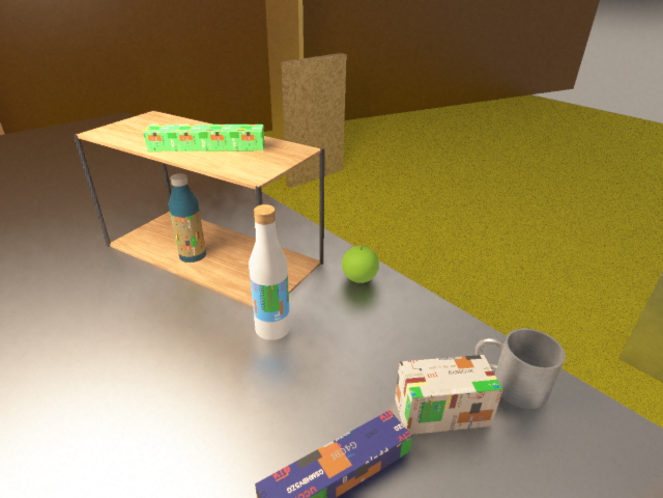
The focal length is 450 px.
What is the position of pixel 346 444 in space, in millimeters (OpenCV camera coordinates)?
(19, 242, 561)

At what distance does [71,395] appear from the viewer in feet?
2.162

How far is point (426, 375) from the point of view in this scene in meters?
0.603

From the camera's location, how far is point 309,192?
278.7 centimetres

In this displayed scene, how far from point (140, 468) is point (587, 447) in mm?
582

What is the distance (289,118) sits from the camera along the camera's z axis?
2.599 m

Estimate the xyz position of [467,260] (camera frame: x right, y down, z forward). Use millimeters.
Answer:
(658, 58, 2187)

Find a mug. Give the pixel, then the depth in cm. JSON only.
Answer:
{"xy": [524, 377], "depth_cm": 62.5}

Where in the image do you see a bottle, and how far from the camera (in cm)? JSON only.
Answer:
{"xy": [268, 278], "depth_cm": 69.1}

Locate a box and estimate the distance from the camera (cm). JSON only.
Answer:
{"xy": [204, 137], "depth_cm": 78.2}

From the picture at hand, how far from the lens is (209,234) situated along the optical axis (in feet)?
3.376

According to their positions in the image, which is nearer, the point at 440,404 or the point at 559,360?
the point at 440,404

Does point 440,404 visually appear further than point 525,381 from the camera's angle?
No

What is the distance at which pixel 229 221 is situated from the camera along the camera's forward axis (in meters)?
1.094

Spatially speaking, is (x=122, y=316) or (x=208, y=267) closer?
(x=122, y=316)

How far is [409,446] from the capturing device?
1.915ft

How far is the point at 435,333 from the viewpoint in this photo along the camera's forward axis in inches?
30.71

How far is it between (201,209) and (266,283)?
1.727ft

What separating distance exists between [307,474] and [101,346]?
16.68 inches

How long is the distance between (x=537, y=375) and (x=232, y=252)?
2.060ft
